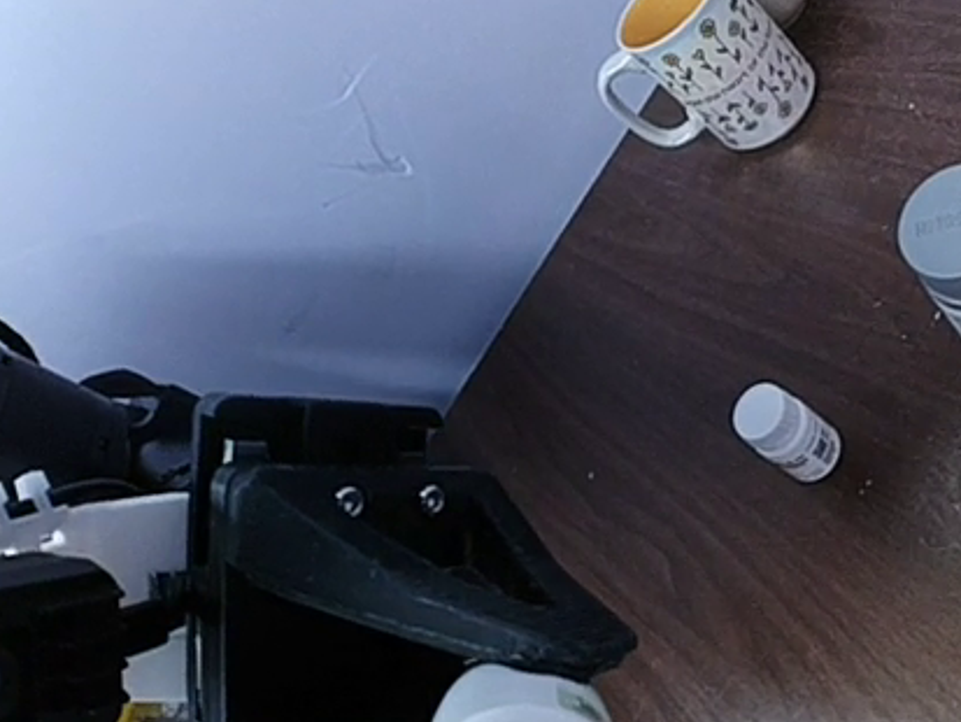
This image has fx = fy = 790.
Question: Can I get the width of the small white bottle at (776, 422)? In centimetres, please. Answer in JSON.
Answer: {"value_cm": 3.1}

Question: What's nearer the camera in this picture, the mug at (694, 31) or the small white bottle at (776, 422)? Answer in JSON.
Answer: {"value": "small white bottle"}

